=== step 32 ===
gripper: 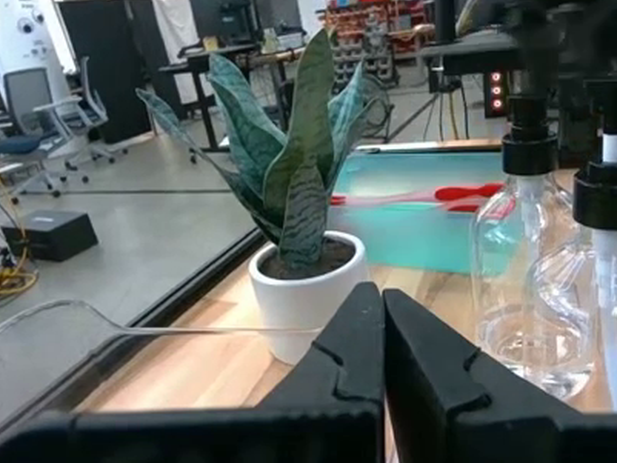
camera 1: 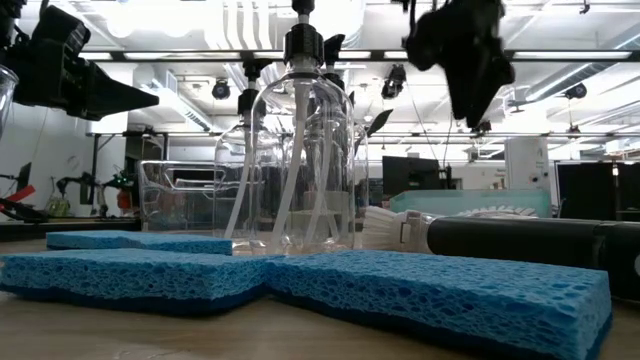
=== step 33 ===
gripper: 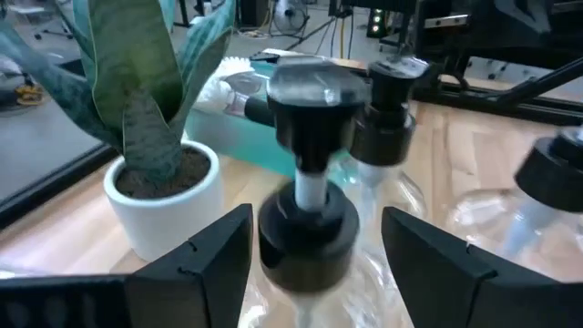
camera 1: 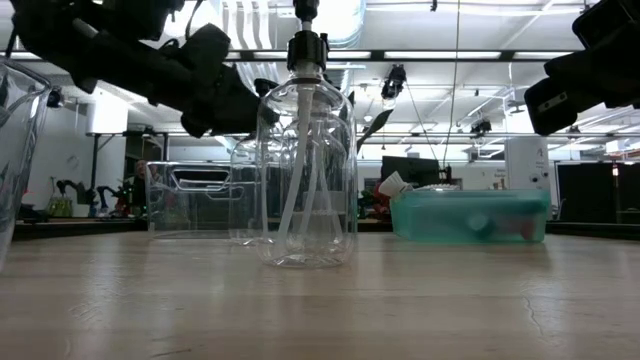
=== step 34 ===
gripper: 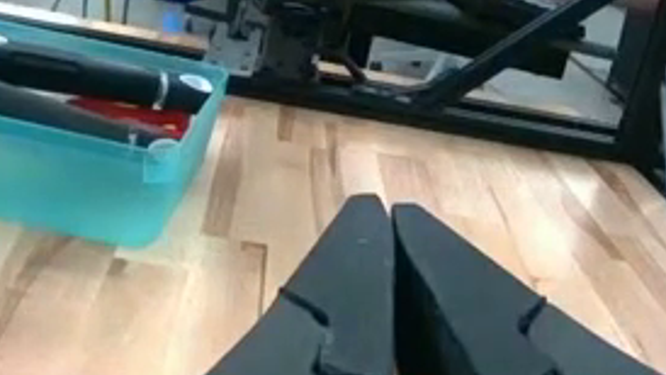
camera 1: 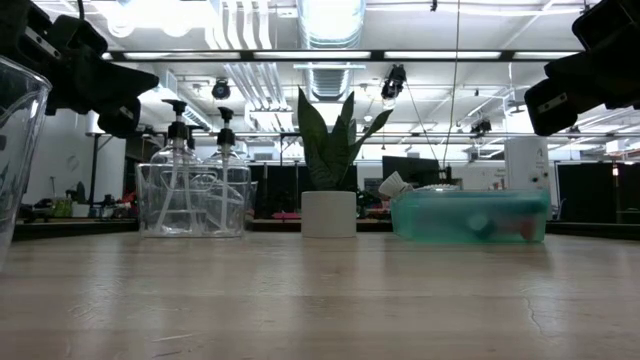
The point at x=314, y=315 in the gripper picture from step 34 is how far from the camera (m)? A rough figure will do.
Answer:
0.07 m
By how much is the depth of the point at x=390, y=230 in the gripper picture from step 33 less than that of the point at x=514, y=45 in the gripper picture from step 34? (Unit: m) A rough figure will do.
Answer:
0.65 m
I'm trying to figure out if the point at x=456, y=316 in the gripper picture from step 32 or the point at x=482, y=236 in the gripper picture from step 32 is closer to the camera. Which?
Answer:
the point at x=482, y=236 in the gripper picture from step 32
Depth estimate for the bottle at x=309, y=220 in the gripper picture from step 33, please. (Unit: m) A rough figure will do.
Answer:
0.09 m
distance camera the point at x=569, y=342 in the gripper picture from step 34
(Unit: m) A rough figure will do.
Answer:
0.07 m
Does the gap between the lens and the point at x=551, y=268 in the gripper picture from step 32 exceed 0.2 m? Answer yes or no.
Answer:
yes
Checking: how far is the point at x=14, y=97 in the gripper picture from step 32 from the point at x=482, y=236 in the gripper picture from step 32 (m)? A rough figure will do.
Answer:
4.67 m
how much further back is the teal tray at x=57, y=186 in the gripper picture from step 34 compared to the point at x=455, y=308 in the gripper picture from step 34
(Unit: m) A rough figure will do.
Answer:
0.37 m
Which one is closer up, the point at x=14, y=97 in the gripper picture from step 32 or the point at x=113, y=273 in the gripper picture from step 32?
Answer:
the point at x=113, y=273 in the gripper picture from step 32
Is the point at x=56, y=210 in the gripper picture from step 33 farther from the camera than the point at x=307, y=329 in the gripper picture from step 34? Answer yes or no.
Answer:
yes
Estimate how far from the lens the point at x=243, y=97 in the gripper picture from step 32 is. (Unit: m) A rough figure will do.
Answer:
0.39 m
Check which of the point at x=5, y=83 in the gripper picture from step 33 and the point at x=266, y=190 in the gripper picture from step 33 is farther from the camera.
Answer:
the point at x=5, y=83 in the gripper picture from step 33
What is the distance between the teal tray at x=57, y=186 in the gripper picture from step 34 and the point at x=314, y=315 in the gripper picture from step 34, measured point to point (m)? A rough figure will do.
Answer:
0.41 m
